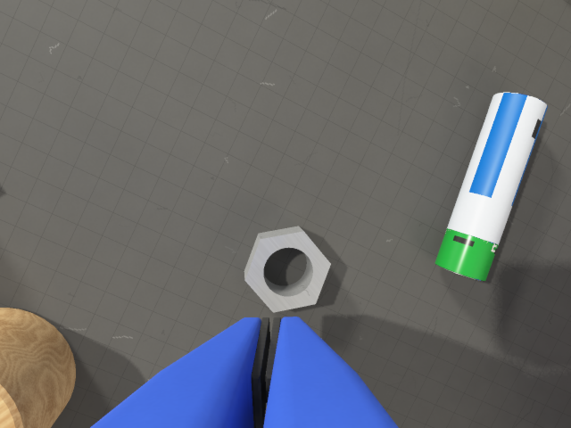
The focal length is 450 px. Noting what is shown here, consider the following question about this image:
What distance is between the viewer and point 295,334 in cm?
10.1

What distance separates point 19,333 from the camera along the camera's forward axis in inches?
5.54

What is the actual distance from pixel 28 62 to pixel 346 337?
0.15 m

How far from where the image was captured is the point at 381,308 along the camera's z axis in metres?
0.17

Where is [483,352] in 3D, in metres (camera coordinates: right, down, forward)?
(0.079, 0.055, 0.177)

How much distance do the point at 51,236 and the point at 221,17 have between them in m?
0.10

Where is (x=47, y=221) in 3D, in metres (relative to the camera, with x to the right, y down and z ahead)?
(-0.081, 0.003, 0.154)

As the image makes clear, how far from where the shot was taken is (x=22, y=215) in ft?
0.50

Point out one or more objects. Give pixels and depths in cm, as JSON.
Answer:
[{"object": "nut", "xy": [294, 291], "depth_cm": 15.7}, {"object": "battery", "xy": [491, 185], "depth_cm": 15.2}]

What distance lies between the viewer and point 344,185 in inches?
6.45

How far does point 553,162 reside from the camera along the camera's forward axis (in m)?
0.17

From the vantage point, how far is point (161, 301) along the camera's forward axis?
0.16m

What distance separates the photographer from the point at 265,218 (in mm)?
162

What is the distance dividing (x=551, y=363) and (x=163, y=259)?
6.30 inches

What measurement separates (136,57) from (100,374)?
0.11m
